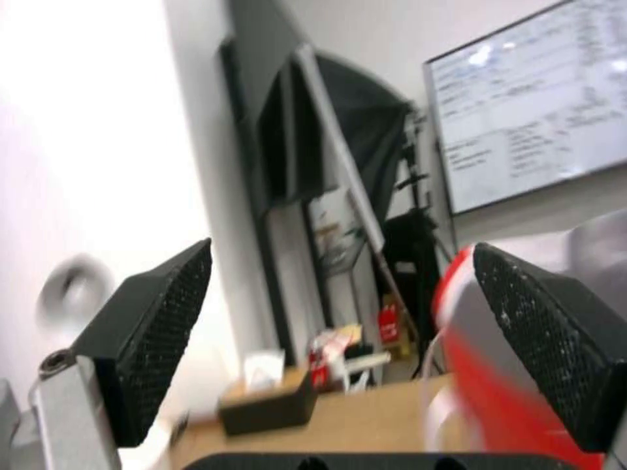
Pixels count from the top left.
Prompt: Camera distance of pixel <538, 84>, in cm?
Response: Approximately 209.5 cm

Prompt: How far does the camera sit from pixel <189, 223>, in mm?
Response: Approximately 886 mm

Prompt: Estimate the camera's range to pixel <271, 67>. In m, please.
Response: Approximately 1.043 m

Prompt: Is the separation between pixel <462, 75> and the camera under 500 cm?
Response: Yes

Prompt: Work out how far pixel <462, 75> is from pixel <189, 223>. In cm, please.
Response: Approximately 208.3 cm

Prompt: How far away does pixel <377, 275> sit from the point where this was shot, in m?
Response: Approximately 2.770 m

